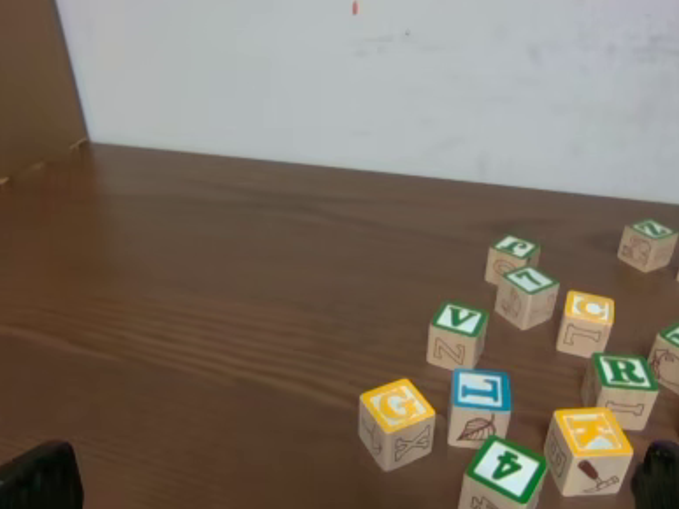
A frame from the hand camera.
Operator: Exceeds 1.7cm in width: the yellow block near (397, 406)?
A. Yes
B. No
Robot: A. Yes
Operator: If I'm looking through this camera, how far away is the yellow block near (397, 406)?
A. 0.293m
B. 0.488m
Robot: A. 0.293m
